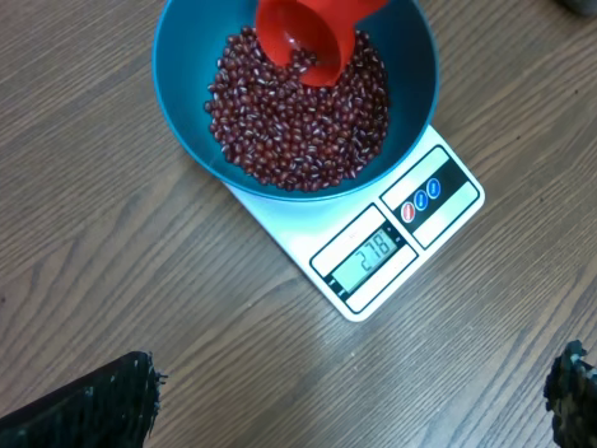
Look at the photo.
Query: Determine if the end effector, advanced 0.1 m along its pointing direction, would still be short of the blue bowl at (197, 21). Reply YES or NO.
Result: YES.
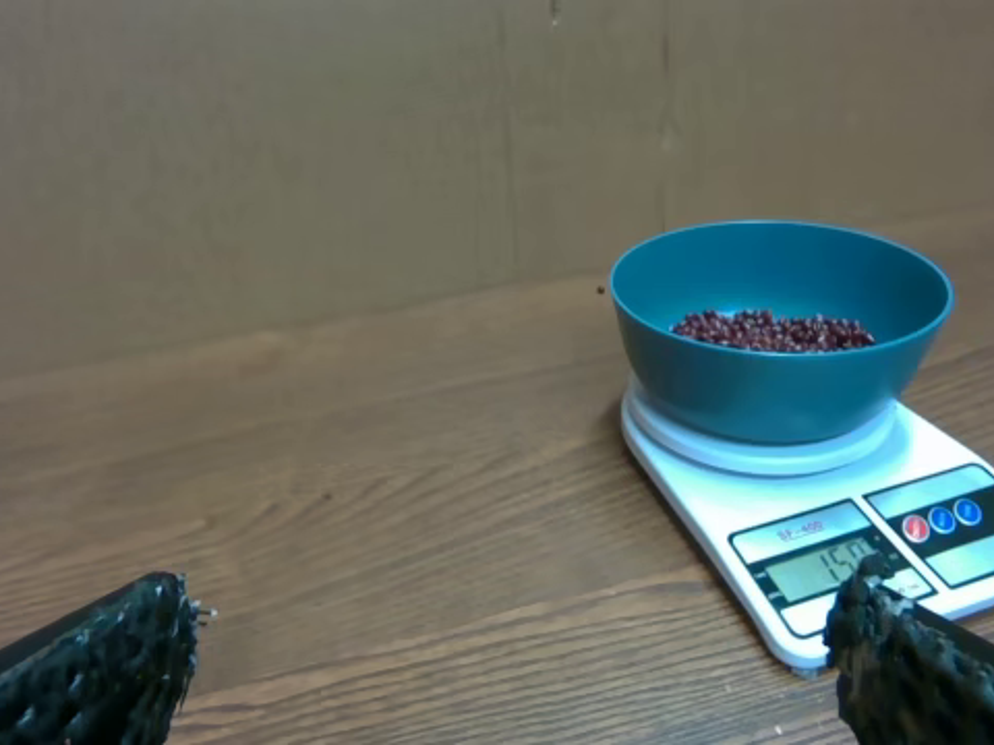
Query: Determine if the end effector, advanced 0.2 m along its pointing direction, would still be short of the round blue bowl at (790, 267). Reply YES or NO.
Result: YES.
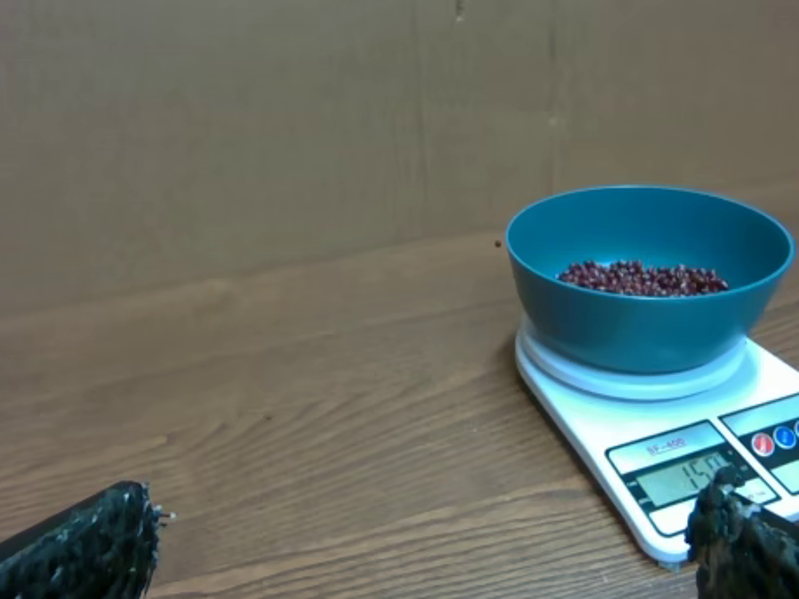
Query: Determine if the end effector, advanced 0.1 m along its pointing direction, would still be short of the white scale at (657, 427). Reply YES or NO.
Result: YES.
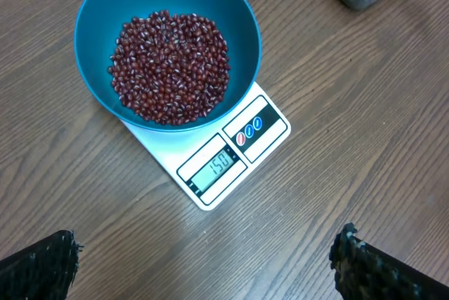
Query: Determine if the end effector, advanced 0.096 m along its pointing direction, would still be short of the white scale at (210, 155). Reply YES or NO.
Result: YES.
